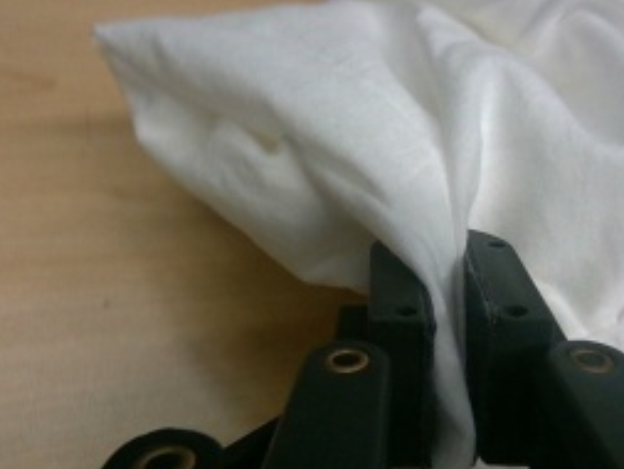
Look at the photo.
distance from camera to the cloth seen at (506, 124): 5.4 inches.
distance from camera to the spot at pixel (388, 403): 2.5 inches.
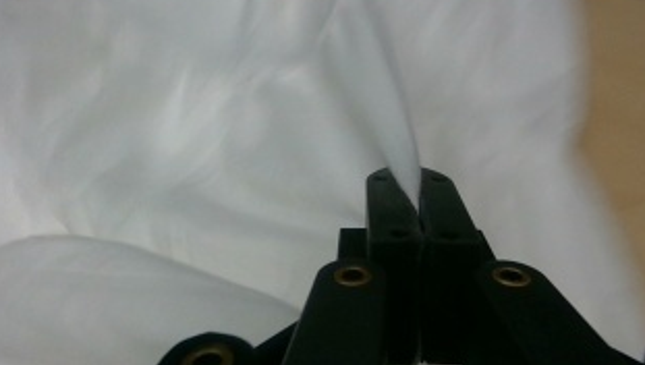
distance from camera to the blurred cloth seen at (179, 123): 10.7 inches.
distance from camera to the spot at pixel (569, 17): 13.1 inches.
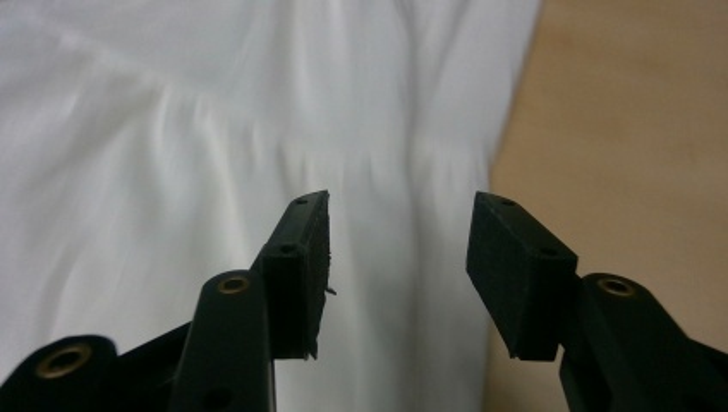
distance from camera to the dress seen at (215, 129): 8.5 inches.
distance from camera to the spot at pixel (321, 59): 9.5 inches.
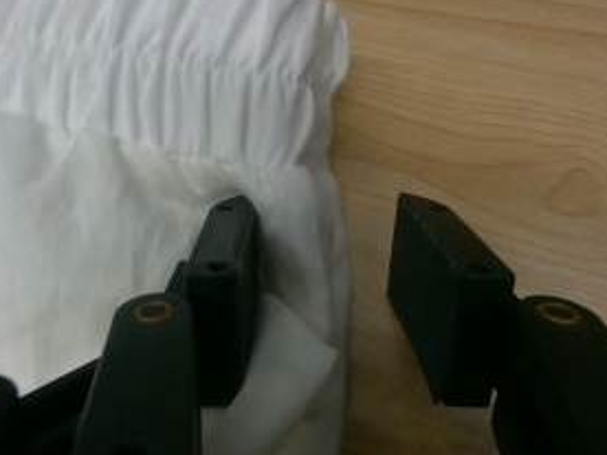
distance from camera to the spot at pixel (289, 12): 4.4 inches.
distance from camera to the waistband seen at (119, 51): 5.0 inches.
